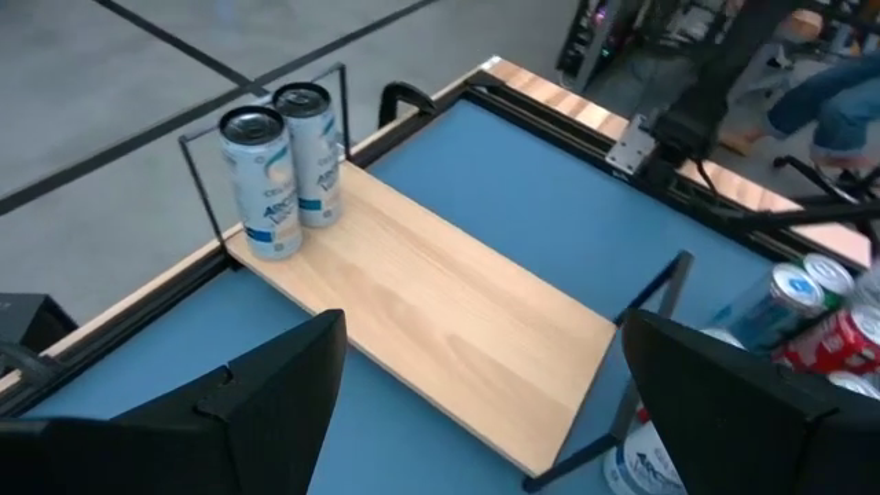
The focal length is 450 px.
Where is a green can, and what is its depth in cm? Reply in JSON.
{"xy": [822, 268], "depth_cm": 51.7}
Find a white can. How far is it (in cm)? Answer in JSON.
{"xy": [637, 465], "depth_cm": 39.4}
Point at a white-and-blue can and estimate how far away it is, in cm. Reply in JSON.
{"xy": [765, 314], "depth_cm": 51.3}
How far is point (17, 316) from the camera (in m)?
0.671
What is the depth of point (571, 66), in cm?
269.2
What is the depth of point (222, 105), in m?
1.839
